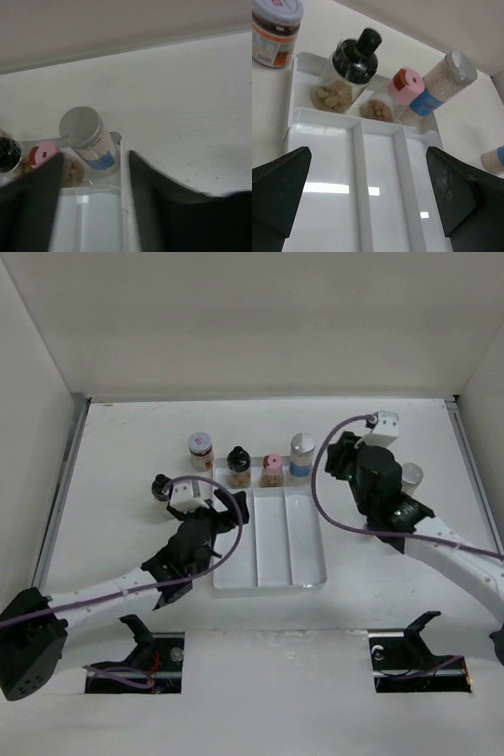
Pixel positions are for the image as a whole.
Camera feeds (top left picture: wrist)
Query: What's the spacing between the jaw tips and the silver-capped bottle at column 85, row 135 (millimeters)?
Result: 116
